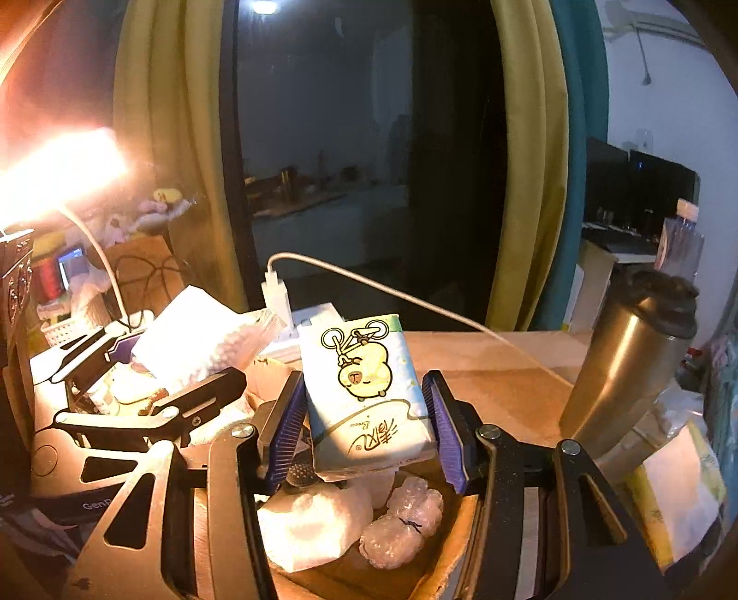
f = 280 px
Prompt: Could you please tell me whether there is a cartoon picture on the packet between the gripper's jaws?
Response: Yes, there is a yellow cartoon animal printed on the packet.

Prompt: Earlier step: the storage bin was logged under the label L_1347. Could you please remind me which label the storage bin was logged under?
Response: L_1347

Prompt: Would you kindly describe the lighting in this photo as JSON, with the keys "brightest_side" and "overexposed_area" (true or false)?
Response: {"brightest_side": "left", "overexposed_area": true}

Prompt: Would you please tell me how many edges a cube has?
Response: A cube has twelve edges.

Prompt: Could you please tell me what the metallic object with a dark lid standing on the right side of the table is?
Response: A tumbler or travel mug

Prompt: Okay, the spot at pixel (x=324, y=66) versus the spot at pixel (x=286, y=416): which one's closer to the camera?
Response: the spot at pixel (x=286, y=416)

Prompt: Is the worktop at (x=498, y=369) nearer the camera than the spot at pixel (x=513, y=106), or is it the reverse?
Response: the worktop at (x=498, y=369)

